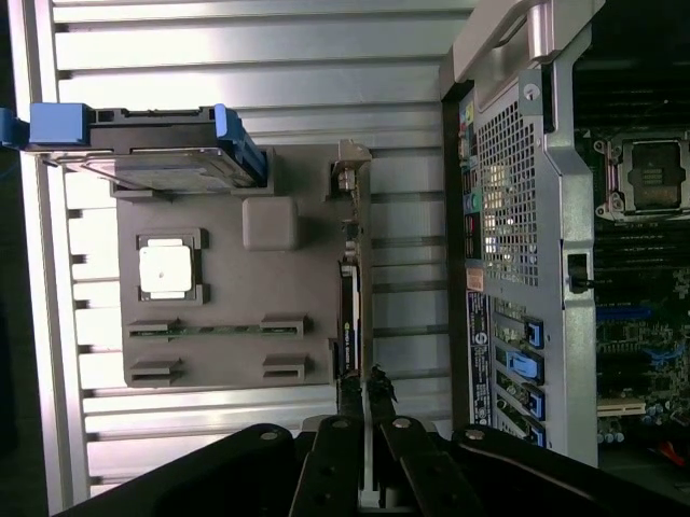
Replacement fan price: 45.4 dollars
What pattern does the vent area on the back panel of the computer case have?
A grid of small holes
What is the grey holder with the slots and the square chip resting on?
A ridged, silvery surface
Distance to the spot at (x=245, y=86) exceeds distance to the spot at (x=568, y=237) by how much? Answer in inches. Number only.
6.2
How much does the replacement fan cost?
The replacement fan costs 45.4 dollars.
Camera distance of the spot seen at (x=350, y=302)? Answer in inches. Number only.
11.6
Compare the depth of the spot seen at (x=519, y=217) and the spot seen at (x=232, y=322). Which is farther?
spot seen at (x=232, y=322)
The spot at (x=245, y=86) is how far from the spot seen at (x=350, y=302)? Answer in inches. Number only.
8.5
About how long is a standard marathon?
About 42 kilometres
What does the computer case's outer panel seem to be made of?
Metal
